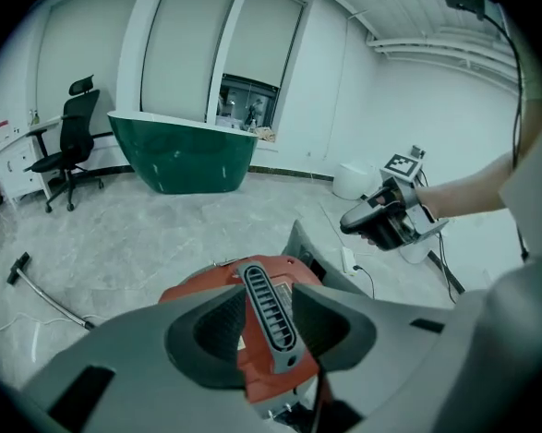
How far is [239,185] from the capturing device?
133.6cm

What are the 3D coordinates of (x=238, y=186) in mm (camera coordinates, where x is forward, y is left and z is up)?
(1359, 321, 296)

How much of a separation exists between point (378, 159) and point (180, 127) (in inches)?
98.68

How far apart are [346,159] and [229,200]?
224.6 centimetres

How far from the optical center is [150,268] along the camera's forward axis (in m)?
0.53

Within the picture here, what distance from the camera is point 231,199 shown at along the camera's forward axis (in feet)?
3.83

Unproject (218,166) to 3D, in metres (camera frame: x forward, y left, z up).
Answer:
(1.018, 0.408, 0.390)

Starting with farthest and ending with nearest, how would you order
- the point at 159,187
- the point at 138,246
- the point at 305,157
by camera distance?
the point at 305,157 > the point at 159,187 > the point at 138,246

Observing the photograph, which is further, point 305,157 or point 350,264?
point 305,157

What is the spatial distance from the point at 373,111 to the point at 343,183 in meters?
1.43

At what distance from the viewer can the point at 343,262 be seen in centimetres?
87.2

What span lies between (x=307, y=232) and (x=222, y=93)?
1.79 m

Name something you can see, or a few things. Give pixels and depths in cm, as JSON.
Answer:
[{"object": "green counter", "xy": [186, 153], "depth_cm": 83.8}, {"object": "grey ribbed handle", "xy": [270, 310], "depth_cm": 13.7}]

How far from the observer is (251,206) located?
45.54 inches

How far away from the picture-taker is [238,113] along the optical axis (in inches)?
59.48

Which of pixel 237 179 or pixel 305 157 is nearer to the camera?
pixel 237 179

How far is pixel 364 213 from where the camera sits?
22.2cm

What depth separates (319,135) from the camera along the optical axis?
1.85 meters
